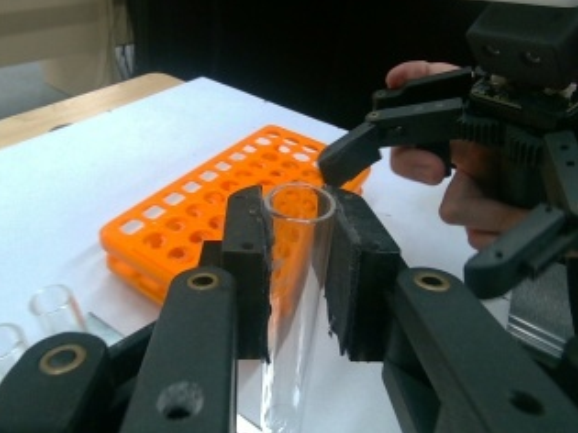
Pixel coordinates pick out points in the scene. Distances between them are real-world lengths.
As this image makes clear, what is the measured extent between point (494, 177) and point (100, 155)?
37.6cm

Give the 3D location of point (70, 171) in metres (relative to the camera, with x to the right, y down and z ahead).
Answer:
(-0.225, -0.046, 0.390)

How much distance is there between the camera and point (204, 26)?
135.9cm

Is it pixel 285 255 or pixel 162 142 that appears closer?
pixel 285 255

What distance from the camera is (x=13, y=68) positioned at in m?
2.04

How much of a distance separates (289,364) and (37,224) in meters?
0.31

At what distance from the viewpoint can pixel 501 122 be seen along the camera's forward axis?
0.20 m

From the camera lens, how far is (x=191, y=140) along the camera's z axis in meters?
0.48

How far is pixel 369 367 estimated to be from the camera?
0.28 m

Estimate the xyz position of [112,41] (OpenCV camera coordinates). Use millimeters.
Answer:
(-760, -757, 1644)

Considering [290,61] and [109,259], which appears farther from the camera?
[290,61]

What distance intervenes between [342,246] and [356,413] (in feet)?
0.66

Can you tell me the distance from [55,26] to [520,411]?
1890mm

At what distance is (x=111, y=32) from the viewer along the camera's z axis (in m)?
1.62

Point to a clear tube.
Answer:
(296, 298)

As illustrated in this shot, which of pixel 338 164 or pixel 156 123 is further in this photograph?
pixel 156 123

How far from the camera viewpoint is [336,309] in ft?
0.30

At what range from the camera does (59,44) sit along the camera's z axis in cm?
152.9
